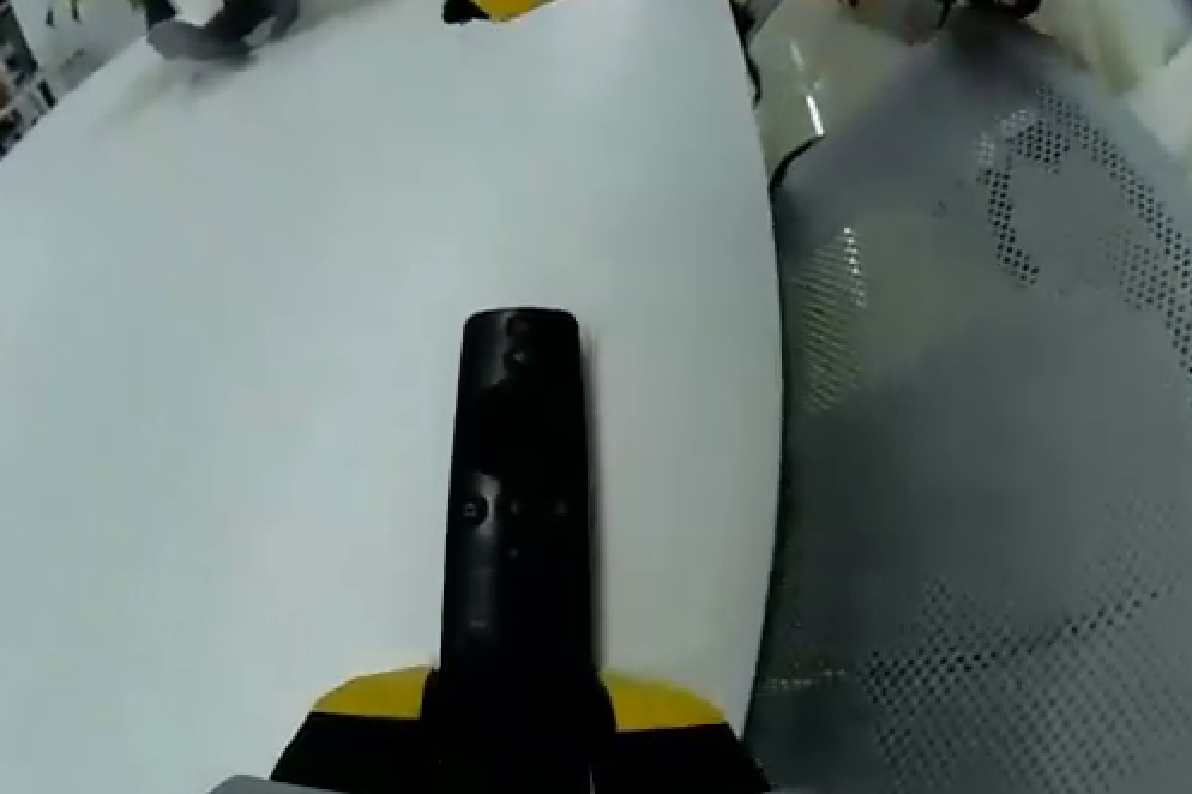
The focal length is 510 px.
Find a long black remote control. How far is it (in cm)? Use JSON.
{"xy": [516, 684], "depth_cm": 10.2}
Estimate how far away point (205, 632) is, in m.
0.13
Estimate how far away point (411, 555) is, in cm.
14.1
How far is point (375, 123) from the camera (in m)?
0.25
